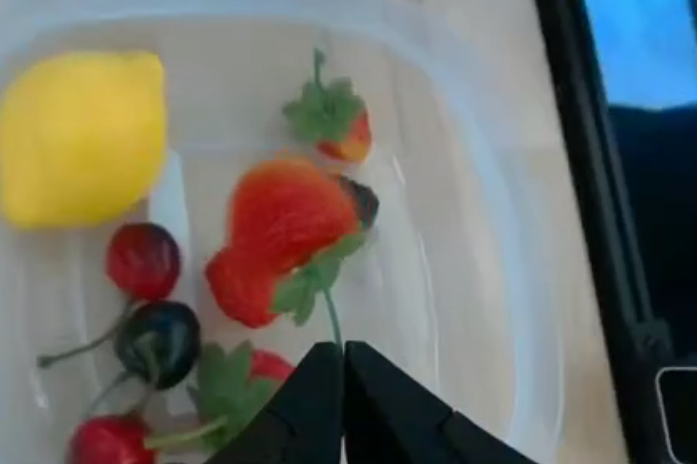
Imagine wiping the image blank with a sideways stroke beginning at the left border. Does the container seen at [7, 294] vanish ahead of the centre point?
yes
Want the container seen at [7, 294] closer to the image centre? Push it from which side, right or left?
left
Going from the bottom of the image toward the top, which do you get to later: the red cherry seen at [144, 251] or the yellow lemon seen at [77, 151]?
the yellow lemon
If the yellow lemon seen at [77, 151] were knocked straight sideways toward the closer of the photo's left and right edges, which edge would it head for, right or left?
left
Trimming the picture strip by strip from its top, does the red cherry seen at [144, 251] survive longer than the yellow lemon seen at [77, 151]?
yes
